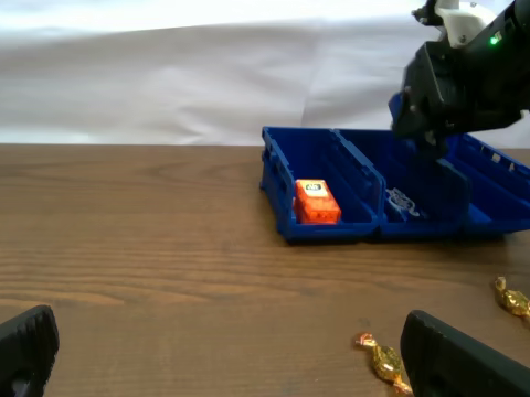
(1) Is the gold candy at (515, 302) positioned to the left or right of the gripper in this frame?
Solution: right
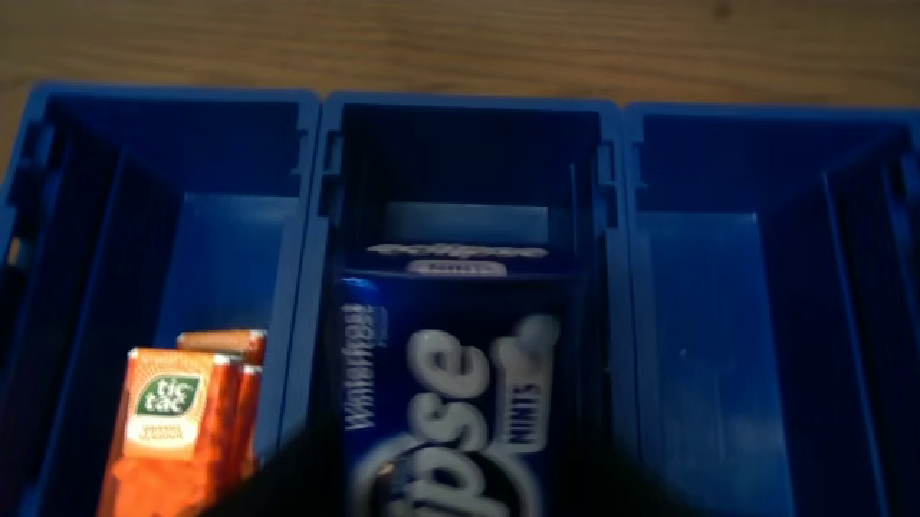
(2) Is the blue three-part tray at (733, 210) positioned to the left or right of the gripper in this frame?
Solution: right
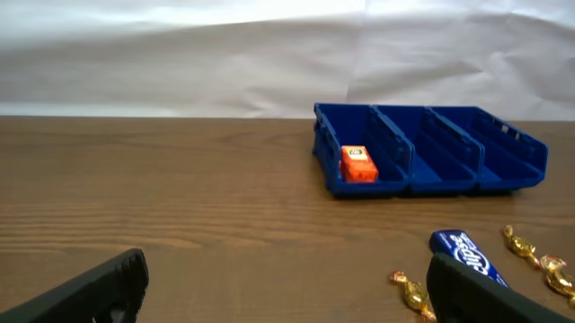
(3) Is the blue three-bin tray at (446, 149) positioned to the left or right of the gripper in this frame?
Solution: right
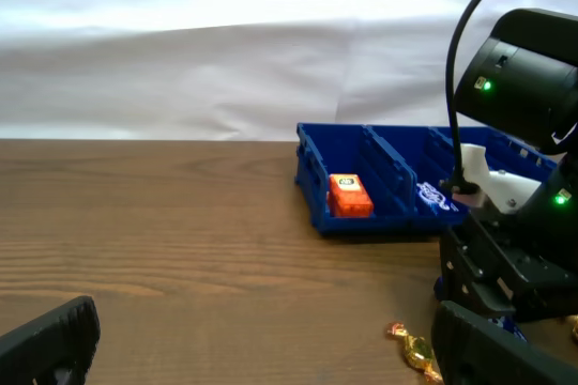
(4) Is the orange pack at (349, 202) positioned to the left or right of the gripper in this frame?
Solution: right
